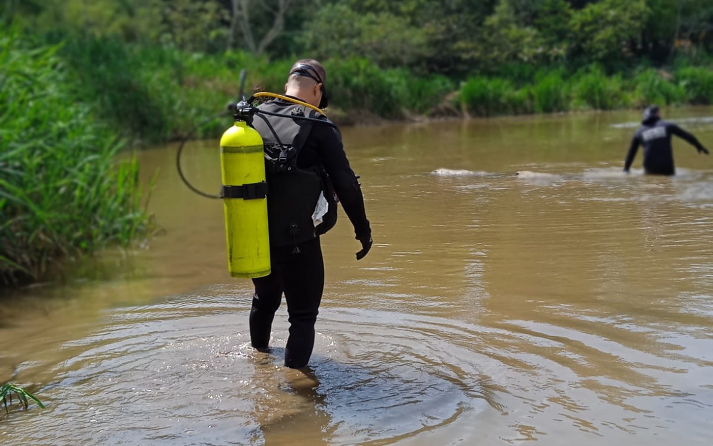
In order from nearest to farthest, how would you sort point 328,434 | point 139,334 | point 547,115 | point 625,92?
1. point 328,434
2. point 139,334
3. point 547,115
4. point 625,92

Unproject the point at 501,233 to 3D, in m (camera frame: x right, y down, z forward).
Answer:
(1.07, 0.08, 6.25)

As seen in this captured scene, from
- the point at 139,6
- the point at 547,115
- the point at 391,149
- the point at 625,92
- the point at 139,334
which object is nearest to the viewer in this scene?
the point at 139,334

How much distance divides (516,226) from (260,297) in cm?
273

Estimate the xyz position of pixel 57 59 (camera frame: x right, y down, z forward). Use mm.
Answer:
(-2782, -1520, 7855)

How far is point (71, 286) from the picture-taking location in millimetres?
6602

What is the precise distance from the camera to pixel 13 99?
22.1 ft

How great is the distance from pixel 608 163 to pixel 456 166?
8.70 ft

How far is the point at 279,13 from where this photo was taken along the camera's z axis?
32.3 metres

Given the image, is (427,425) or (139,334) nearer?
(427,425)

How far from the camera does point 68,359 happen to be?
455 cm

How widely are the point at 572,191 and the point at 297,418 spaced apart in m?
4.75

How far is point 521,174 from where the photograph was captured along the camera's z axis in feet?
26.3

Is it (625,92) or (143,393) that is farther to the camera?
(625,92)

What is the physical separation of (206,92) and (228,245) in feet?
49.9

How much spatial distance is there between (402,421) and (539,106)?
1996 centimetres

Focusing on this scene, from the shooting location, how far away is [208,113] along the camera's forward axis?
17703mm

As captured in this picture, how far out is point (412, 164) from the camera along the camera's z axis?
329 inches

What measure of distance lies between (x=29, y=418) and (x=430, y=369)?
182 centimetres

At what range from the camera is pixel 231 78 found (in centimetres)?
2033

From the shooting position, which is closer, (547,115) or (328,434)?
(328,434)

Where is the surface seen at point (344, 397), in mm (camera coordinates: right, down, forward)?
(-52, 782, 3777)

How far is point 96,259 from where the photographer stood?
24.5ft
